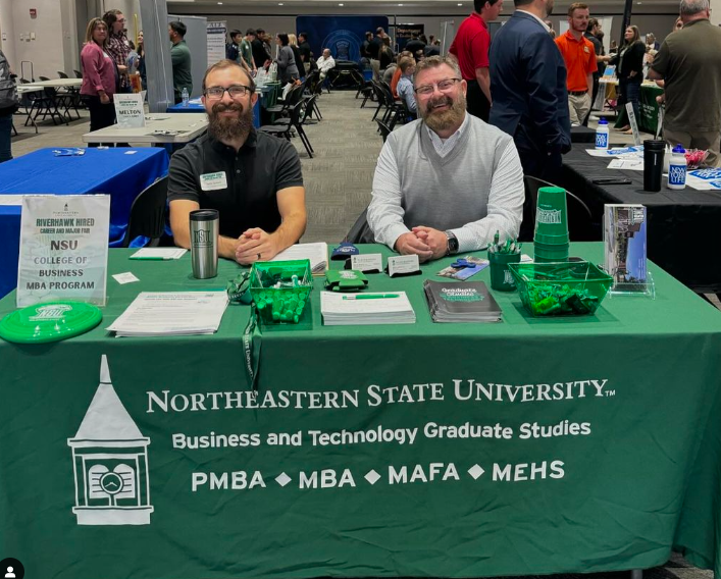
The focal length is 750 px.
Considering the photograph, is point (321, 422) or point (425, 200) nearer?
point (321, 422)

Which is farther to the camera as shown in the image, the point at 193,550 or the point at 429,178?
the point at 429,178

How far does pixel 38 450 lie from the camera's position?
1.55 meters

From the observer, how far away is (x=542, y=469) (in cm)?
162

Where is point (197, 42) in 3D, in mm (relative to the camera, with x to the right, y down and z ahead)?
(-1983, -3006, 9070)

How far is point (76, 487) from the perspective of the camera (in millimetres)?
1563

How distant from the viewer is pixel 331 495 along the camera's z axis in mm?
1619

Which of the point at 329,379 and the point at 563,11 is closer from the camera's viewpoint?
the point at 329,379

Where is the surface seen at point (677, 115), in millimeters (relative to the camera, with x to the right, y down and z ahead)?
(2112, -1158, 4964)

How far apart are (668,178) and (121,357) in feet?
8.99

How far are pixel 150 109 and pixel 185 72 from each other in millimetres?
1371

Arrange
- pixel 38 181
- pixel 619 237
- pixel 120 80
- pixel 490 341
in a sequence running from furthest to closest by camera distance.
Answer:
pixel 120 80 > pixel 38 181 > pixel 619 237 > pixel 490 341

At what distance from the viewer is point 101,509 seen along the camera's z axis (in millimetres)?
1577

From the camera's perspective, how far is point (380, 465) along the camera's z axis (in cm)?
161

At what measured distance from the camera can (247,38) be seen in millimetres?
15429

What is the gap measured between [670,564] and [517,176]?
49.4 inches

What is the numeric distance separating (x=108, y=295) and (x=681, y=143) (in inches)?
172

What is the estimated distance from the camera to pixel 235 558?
1635 mm

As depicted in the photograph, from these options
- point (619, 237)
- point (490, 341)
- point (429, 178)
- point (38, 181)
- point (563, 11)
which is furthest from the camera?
point (563, 11)

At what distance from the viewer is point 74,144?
9844 millimetres

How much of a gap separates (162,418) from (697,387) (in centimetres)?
113

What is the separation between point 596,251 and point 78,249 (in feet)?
4.55

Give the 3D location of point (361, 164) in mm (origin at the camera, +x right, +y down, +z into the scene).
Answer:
(12, -1403, 8385)
